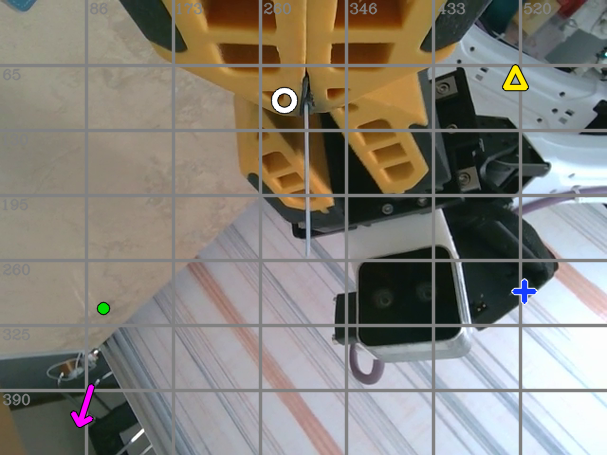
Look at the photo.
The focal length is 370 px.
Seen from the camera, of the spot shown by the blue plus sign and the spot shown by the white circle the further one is the spot shown by the blue plus sign.
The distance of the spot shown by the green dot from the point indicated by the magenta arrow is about 234.0 centimeters.
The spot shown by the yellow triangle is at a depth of 40.9 centimeters.
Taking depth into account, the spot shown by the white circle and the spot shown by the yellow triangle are 42.7 centimeters apart.
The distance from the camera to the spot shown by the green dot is 68.0 centimeters.
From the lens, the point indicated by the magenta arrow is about 241.1 centimeters away.
